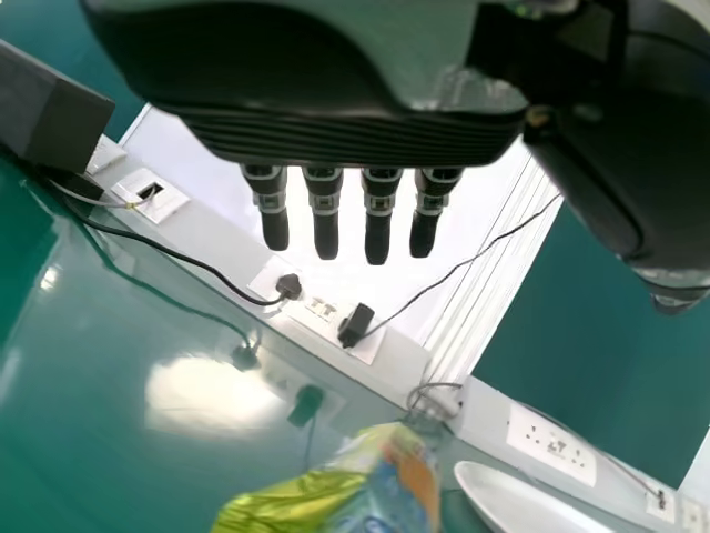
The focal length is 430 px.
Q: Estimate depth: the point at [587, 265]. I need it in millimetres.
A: I'd say 688mm.
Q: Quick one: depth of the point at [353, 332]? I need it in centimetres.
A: It's roughly 52.7cm from the lens.
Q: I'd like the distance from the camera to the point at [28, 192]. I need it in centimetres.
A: Roughly 37.1cm from the viewpoint.
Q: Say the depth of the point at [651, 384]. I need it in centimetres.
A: Looks like 67.6cm.
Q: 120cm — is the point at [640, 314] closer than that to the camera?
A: Yes
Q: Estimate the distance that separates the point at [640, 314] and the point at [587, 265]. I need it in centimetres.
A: approx 15.2cm
